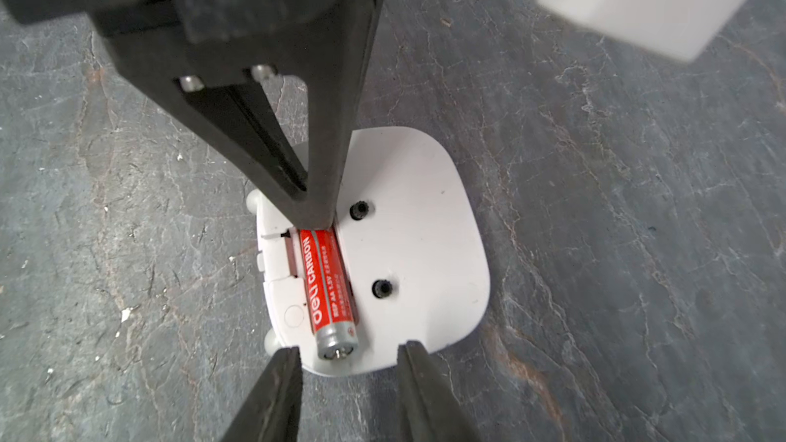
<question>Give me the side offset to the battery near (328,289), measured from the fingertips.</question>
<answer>Left 0.9 centimetres.</answer>
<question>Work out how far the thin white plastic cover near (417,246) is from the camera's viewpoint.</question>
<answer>14.5 centimetres.</answer>
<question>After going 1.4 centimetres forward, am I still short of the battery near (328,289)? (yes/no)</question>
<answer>Yes.</answer>
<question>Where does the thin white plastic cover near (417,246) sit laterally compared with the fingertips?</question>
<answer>Right 2.9 centimetres.</answer>
